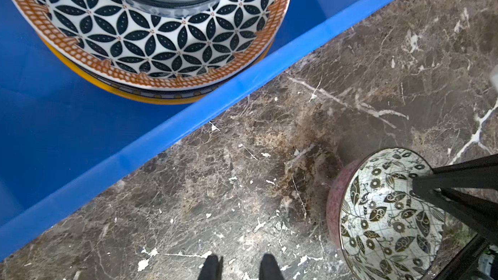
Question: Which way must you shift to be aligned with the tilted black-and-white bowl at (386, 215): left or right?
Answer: Right, as far as I can tell.

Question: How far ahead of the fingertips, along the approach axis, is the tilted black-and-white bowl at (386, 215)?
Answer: About 12.8 cm along the axis.

